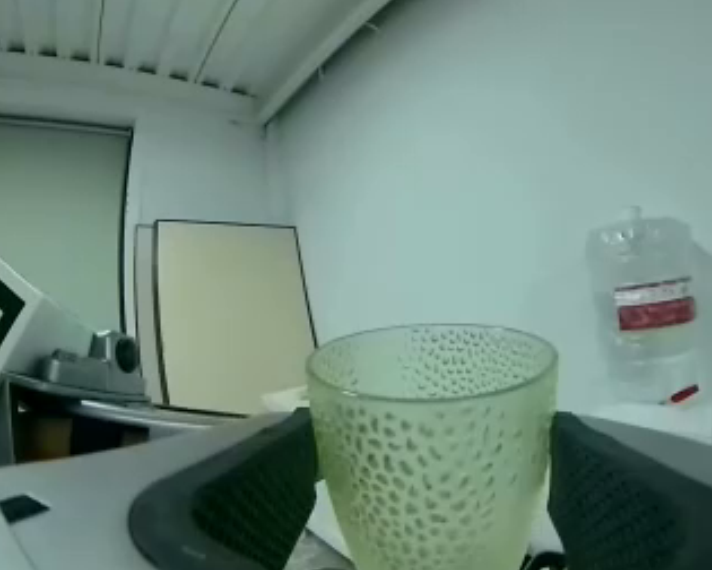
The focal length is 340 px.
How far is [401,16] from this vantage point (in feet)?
4.745

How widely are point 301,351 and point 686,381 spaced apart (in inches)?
75.62

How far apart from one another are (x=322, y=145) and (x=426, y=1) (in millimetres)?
1034

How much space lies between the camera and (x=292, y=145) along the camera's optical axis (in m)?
2.354

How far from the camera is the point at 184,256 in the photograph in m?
1.916

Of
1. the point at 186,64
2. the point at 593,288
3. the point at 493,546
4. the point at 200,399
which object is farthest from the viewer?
the point at 186,64

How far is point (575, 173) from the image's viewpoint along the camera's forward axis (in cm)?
87.6

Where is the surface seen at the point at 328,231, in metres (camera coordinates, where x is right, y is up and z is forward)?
(-0.162, 0.307, 1.992)

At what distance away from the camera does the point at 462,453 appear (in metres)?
0.071

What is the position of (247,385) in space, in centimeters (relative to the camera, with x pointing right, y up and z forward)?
(-61.3, -56.4, 192.1)

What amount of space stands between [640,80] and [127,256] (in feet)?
8.783

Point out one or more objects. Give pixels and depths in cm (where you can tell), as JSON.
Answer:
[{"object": "water dispenser", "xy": [661, 344]}, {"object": "cup", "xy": [430, 471], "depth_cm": 7.3}]

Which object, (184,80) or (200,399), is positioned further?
(184,80)

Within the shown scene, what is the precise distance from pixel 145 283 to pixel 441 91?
1.967 m

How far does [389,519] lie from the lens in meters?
0.080

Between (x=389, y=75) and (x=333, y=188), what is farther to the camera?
(x=333, y=188)

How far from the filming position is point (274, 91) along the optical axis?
227.4 centimetres

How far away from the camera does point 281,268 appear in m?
2.209
